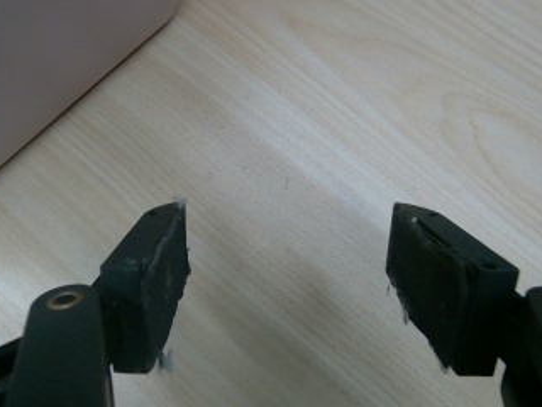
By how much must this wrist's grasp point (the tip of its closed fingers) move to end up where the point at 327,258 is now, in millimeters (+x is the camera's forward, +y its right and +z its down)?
(21, 16, 13)

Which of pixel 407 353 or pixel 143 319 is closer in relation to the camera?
pixel 143 319

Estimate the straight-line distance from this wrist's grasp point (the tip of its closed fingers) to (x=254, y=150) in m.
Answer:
0.04

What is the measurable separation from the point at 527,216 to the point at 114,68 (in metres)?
0.17

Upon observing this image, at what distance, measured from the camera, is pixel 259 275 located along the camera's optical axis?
130 mm

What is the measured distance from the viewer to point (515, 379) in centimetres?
6.5

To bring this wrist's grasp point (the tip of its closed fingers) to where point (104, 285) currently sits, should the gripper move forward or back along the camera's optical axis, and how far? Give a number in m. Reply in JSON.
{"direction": "back", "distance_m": 0.046}

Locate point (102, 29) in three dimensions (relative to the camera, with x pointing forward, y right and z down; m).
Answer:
(0.127, -0.060, -0.061)

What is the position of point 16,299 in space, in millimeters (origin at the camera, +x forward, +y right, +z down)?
(119, -86, 32)

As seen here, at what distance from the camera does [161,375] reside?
0.12 m

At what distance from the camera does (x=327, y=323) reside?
127 mm

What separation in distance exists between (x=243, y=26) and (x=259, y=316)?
121mm

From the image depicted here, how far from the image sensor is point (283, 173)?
0.465 ft

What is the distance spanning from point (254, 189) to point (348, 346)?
0.211 feet

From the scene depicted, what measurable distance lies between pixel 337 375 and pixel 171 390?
0.05 metres

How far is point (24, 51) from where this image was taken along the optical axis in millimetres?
108

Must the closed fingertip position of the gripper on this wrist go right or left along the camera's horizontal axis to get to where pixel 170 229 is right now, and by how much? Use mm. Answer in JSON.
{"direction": "left", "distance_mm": 27}

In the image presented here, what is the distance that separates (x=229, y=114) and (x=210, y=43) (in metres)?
0.04

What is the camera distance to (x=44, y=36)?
11.0 cm

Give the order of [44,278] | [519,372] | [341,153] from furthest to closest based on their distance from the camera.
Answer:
[341,153] → [44,278] → [519,372]

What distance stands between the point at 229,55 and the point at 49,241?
0.333 ft

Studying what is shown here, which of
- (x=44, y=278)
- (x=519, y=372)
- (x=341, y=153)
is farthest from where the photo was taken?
(x=341, y=153)

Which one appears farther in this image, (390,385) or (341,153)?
(341,153)

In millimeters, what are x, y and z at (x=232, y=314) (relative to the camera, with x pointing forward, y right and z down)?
(125, -13, 38)

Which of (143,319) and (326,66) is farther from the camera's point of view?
(326,66)

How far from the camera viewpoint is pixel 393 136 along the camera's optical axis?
5.97 inches

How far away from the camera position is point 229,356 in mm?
121
